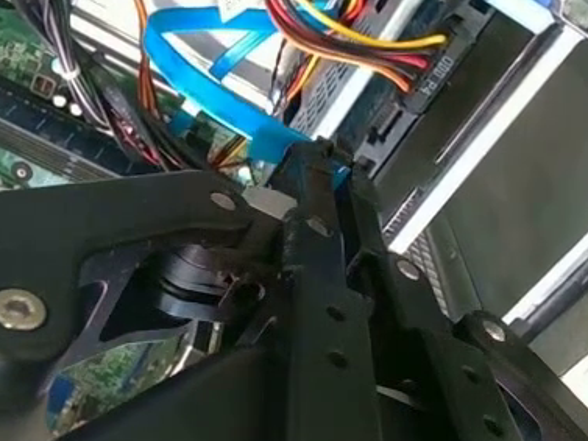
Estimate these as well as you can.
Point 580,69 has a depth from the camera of 25.4 centimeters.
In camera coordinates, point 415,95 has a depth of 16.3 centimeters.
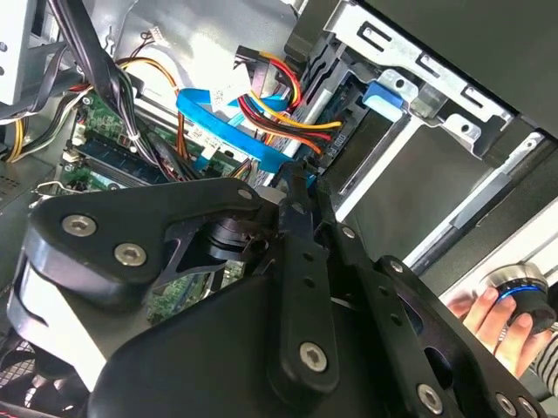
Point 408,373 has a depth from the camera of 6.9 centimeters.
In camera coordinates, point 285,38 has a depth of 27.5 centimeters.
